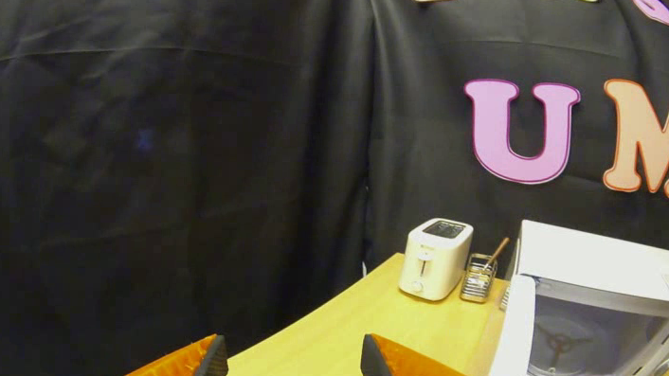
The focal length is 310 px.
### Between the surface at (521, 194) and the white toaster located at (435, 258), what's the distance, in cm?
Roughly 33 centimetres in a straight line.

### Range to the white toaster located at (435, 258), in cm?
The camera is 61 centimetres from the white toaster located at (435, 258).

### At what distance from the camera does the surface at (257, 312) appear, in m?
It's 0.70 metres away.

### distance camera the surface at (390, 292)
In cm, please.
Its depth is about 67 centimetres.

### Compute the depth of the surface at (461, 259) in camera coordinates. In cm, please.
Estimated at 66 centimetres.

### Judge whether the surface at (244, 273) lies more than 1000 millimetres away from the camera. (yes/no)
no

